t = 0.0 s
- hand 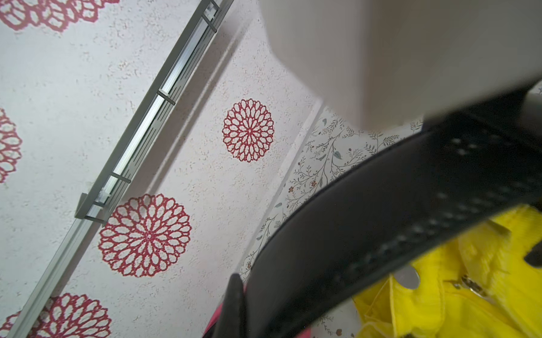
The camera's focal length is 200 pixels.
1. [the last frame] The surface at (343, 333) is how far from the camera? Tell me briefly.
Looks like 35.6 cm.
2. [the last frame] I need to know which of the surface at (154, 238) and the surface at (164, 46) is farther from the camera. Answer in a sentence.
The surface at (154, 238) is further away.
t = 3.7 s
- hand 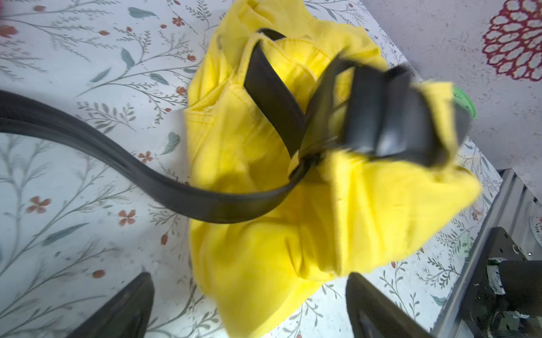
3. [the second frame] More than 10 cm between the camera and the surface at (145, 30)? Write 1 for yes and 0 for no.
1
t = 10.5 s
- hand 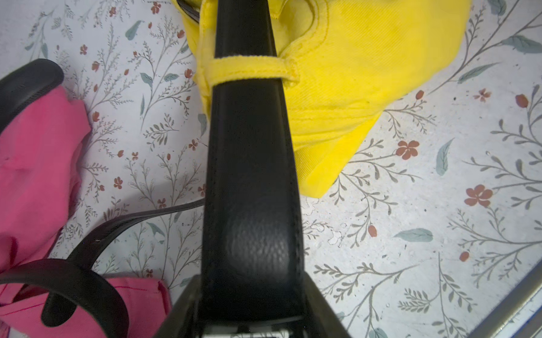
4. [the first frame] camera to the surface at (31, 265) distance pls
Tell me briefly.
About 36.2 cm from the camera.
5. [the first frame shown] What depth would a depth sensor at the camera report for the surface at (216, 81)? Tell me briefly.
Somewhere near 50.0 cm.
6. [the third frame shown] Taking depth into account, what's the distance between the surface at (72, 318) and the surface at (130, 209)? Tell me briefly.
Around 14.8 cm.
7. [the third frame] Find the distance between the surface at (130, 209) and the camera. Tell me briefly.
About 25.9 cm.
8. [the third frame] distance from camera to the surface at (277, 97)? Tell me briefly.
Approximately 9.0 cm.
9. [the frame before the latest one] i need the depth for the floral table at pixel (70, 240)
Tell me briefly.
Around 13.8 cm.
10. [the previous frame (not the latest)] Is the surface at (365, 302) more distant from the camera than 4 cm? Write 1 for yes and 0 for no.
1
